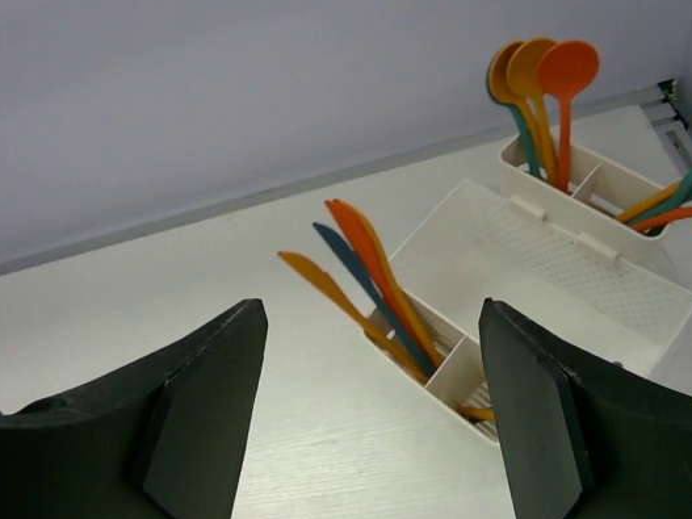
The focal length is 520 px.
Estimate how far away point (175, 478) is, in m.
0.086
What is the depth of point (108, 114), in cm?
56.3
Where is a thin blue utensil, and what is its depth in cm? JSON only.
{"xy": [331, 237], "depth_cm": 32.9}
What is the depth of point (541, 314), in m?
0.458
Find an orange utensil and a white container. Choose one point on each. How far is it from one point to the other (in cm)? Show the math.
Orange utensil: pixel (567, 68), depth: about 34.8 cm
White container: pixel (605, 187), depth: about 38.4 cm
Offset across the image: about 8.7 cm
Depth offset = 38.4 - 34.8 = 3.6 cm
Distance = sqrt(offset across the image^2 + depth offset^2) = sqrt(8.7^2 + 3.6^2) = 9.4 cm
